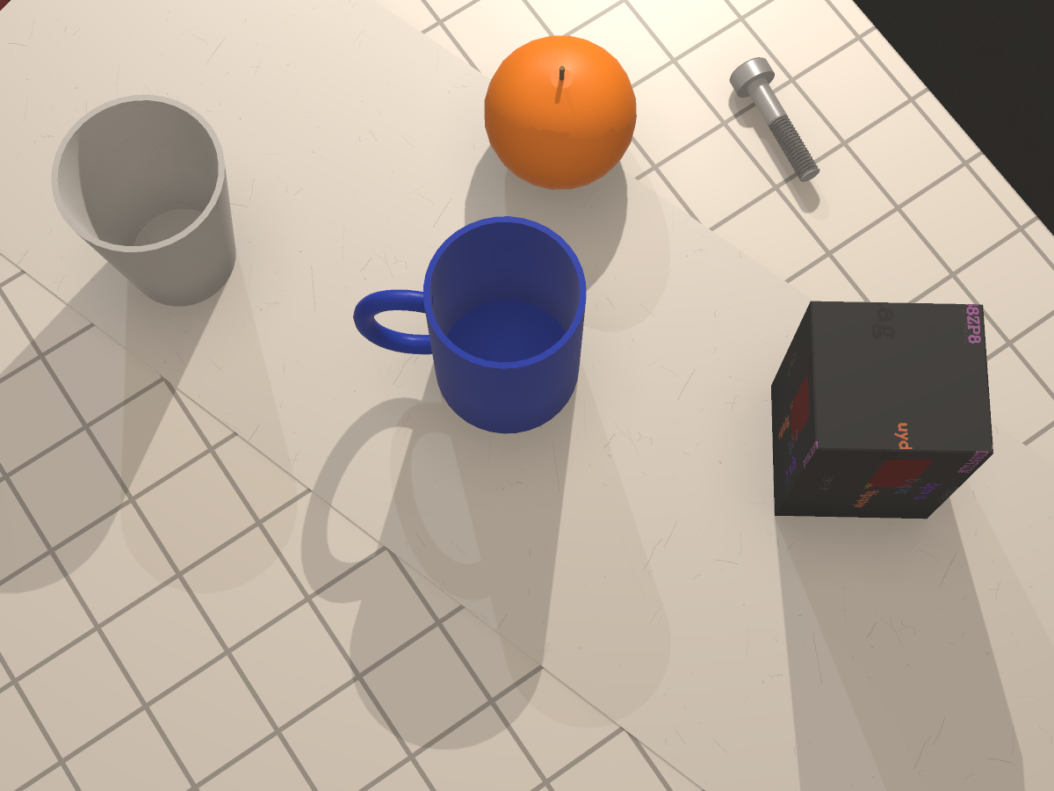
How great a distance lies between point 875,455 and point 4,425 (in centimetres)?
43.8

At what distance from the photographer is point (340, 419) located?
826mm

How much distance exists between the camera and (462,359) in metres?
0.73

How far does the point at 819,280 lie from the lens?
85.0 centimetres

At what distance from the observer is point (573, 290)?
768 millimetres

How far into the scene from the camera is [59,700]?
783 millimetres

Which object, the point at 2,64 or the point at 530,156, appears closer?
the point at 530,156

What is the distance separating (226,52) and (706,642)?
41.4 cm

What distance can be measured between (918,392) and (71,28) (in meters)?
0.51

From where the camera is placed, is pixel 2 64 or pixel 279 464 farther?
pixel 2 64

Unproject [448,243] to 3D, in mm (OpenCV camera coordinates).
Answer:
(-36, -70, 744)

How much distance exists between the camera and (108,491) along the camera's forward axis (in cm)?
81.5

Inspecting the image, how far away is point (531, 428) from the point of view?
823mm

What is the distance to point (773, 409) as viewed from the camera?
0.82 m

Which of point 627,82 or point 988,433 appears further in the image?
point 627,82

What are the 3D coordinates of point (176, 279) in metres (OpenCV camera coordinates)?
(-0.173, -0.058, 0.795)

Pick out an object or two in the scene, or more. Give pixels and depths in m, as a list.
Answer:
- bolt (773,113): 0.861 m
- mug (495,317): 0.839 m

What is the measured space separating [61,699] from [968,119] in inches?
28.70
